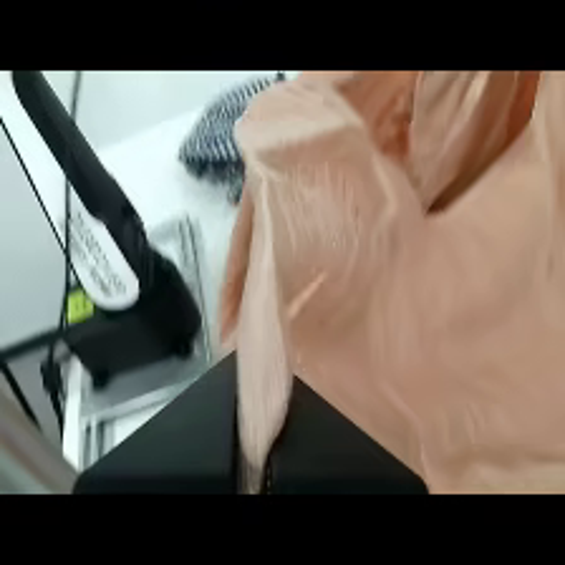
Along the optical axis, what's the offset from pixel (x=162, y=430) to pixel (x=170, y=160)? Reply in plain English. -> Pixel (x=170, y=160) is farther by 90.3cm.
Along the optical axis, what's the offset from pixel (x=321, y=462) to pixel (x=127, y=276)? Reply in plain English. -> Pixel (x=127, y=276) is farther by 47.9cm.
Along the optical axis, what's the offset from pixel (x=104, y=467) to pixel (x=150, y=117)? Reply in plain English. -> Pixel (x=150, y=117) is farther by 102.2cm.
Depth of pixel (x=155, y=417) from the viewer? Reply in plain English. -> Looks like 11.8cm.
